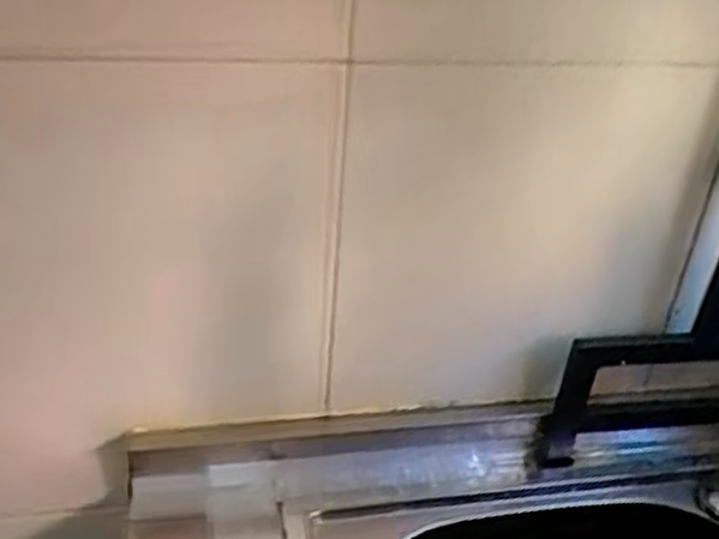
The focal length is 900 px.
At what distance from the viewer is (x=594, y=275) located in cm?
62.9

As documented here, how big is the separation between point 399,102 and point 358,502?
0.930 feet

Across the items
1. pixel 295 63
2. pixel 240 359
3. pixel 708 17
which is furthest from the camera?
pixel 240 359

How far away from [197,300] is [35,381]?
0.378ft

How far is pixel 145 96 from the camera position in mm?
513

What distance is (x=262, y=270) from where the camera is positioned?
56.0cm

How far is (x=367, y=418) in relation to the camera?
0.63 meters

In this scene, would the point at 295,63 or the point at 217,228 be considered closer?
the point at 295,63

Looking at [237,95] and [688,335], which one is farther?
[688,335]

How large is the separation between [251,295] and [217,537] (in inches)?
7.34

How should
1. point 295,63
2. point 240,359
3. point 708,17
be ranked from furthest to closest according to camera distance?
point 240,359 → point 708,17 → point 295,63

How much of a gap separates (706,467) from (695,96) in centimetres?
29.7

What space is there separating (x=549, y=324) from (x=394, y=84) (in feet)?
0.78

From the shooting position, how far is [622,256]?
2.049 ft

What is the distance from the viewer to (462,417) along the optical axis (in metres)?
0.64

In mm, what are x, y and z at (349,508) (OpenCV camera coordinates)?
(-7, 167, 619)

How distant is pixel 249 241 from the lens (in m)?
0.54

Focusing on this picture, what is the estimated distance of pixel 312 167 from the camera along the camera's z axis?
509 millimetres

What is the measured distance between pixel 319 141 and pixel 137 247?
12.3 centimetres

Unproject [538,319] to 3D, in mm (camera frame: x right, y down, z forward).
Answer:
(129, 36, 640)

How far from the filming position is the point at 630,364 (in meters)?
0.62

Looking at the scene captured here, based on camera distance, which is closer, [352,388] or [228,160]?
[228,160]

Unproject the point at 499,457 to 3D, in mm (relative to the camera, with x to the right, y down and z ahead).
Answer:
(105, 140, 657)
